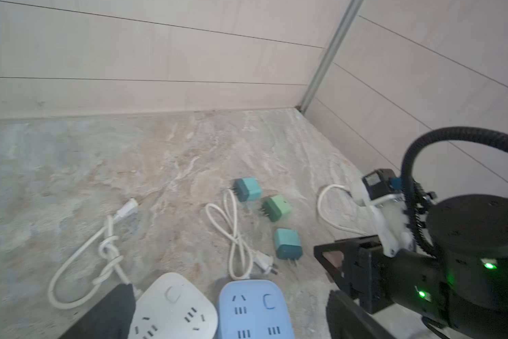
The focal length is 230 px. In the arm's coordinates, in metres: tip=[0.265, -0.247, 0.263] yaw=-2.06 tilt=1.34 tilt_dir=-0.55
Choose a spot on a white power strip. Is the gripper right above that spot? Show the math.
White power strip: at (174, 319)
Spot straight below the gripper: below the image
Offset right in the image: about -0.008 m
Offset up in the image: about 0.059 m
Image right, in the arm's axes = (cos(yaw), sin(yaw)) = (cos(-2.06), sin(-2.06)) = (-0.470, -0.883)
Image up, in the arm's axes = (-sin(yaw), cos(yaw)) = (0.883, -0.470)
Move = offset right * image right + offset up * image up = -0.008 * (-0.470, -0.883) + 0.059 * (0.883, -0.470) = (0.056, -0.021) m
Target = tip + move = (0.265, -0.247) + (0.056, -0.021) = (0.321, -0.268) m
Distance to move = sqrt(0.056^2 + (-0.021)^2) = 0.060 m
Lined up (within 0.02 m)? 0.060 >= 0.02, so no
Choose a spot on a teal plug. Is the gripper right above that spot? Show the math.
Teal plug: at (286, 237)
Spot straight below the gripper: below the image
Offset right in the image: about 0.168 m
Offset up in the image: about 0.194 m
Image right, in the arm's axes = (cos(yaw), sin(yaw)) = (cos(-2.06), sin(-2.06)) = (-0.470, -0.883)
Image up, in the arm's axes = (-sin(yaw), cos(yaw)) = (0.883, -0.470)
Move = offset right * image right + offset up * image up = 0.168 * (-0.470, -0.883) + 0.194 * (0.883, -0.470) = (0.092, -0.240) m
Target = tip + move = (0.265, -0.247) + (0.092, -0.240) = (0.357, -0.487) m
Distance to move = sqrt(0.092^2 + (-0.240)^2) = 0.257 m
Lined up (within 0.02 m)? 0.257 >= 0.02, so no
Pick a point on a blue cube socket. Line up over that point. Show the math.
Blue cube socket: at (247, 188)
Spot straight below the gripper: below the image
Offset right in the image: about 0.097 m
Offset up in the image: about 0.283 m
Image right, in the arm's axes = (cos(yaw), sin(yaw)) = (cos(-2.06), sin(-2.06)) = (-0.470, -0.883)
Image up, in the arm's axes = (-sin(yaw), cos(yaw)) = (0.883, -0.470)
Move = offset right * image right + offset up * image up = 0.097 * (-0.470, -0.883) + 0.283 * (0.883, -0.470) = (0.204, -0.219) m
Target = tip + move = (0.265, -0.247) + (0.204, -0.219) = (0.469, -0.466) m
Distance to move = sqrt(0.204^2 + (-0.219)^2) = 0.299 m
Lined up before the move (within 0.02 m)? 0.299 >= 0.02, so no
